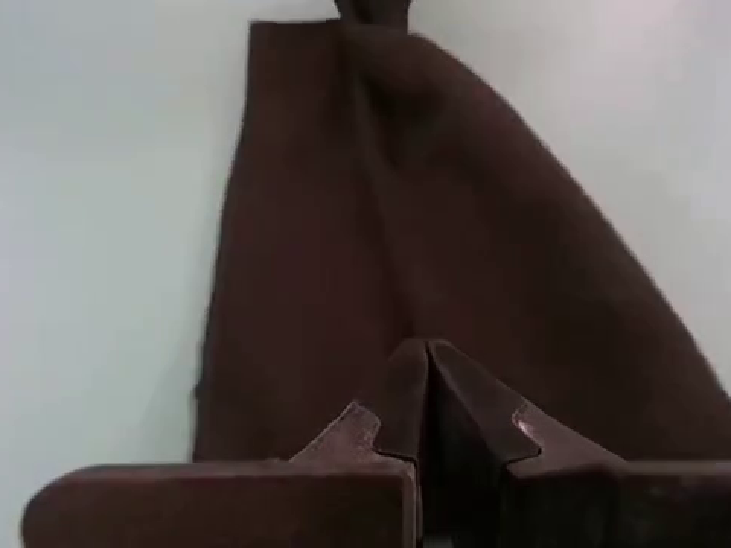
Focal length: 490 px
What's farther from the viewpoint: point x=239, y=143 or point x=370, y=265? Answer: point x=239, y=143
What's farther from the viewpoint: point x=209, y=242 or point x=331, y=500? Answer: point x=209, y=242
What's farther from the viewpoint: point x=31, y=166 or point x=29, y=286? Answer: point x=31, y=166
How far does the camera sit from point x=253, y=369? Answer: 15.6 cm
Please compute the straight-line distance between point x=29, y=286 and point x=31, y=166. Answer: 8.0 cm
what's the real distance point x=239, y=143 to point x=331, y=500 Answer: 22.0 cm
